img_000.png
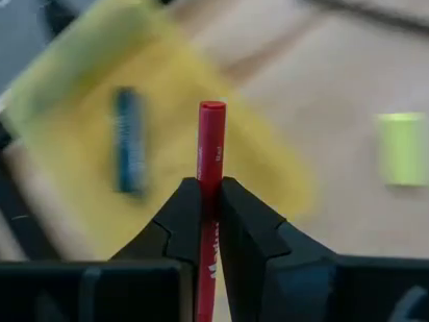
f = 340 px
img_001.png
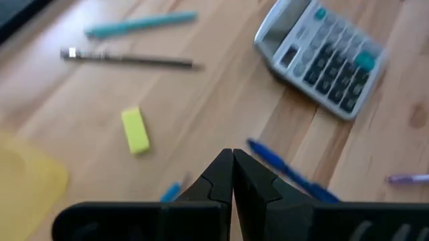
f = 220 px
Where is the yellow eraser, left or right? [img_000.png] right
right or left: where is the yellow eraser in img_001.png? left
